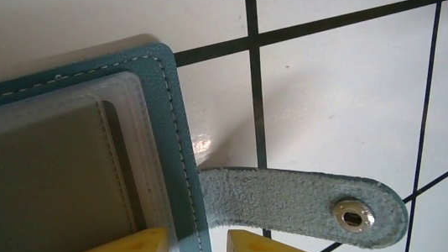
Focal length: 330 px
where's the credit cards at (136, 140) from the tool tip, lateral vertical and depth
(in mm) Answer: Left: 15 mm, up: 31 mm, forward: 5 mm
